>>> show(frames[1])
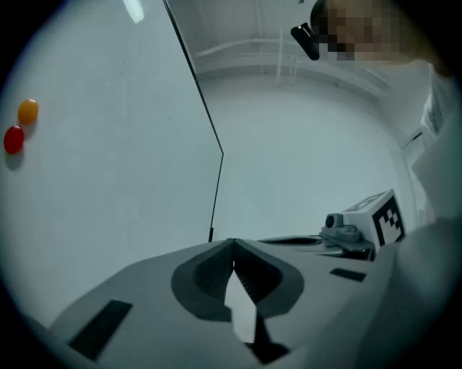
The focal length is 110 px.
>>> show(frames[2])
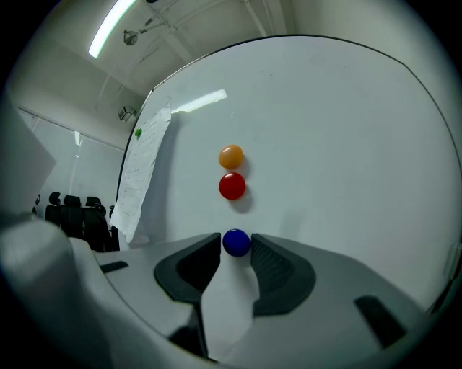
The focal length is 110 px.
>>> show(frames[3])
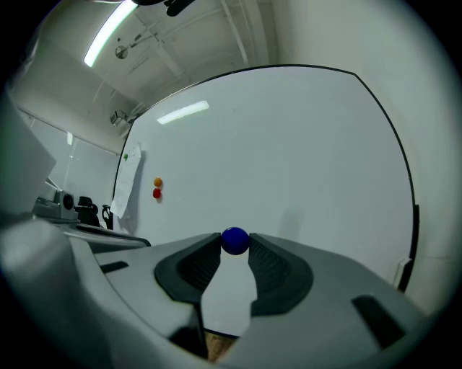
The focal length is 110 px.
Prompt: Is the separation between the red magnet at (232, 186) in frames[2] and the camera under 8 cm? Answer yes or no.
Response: no

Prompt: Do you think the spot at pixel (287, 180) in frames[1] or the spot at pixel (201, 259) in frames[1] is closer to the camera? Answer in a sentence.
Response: Comparing how far the spot at pixel (287, 180) in frames[1] and the spot at pixel (201, 259) in frames[1] are from the camera, the nearer is the spot at pixel (201, 259) in frames[1].

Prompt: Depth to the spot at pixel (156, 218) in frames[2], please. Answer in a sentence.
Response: The distance from the camera to the spot at pixel (156, 218) in frames[2] is 15.9 cm.

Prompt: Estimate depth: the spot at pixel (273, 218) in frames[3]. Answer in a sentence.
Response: The depth of the spot at pixel (273, 218) in frames[3] is 19.6 cm.

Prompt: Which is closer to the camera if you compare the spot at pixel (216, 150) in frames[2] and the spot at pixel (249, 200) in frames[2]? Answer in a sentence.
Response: From the camera's viewpoint, the closer of the spot at pixel (216, 150) in frames[2] and the spot at pixel (249, 200) in frames[2] is the spot at pixel (249, 200) in frames[2].

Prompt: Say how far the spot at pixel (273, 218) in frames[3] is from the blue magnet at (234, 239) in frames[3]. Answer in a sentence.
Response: The straight-line distance between the spot at pixel (273, 218) in frames[3] and the blue magnet at (234, 239) in frames[3] is 11.6 cm.

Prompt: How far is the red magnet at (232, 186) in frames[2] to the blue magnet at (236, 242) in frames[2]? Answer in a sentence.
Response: The blue magnet at (236, 242) in frames[2] lies at a distance from the red magnet at (232, 186) in frames[2] of about 6.0 cm.

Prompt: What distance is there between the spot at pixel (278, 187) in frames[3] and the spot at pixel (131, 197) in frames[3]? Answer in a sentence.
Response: Measured in 3D, the distance from the spot at pixel (278, 187) in frames[3] to the spot at pixel (131, 197) in frames[3] is 48.9 cm.

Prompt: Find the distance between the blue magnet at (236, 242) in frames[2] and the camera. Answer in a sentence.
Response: The range from the camera to the blue magnet at (236, 242) in frames[2] is 10.8 cm.

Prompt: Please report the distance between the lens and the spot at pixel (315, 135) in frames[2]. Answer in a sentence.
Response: The distance between the lens and the spot at pixel (315, 135) in frames[2] is 9.8 cm.

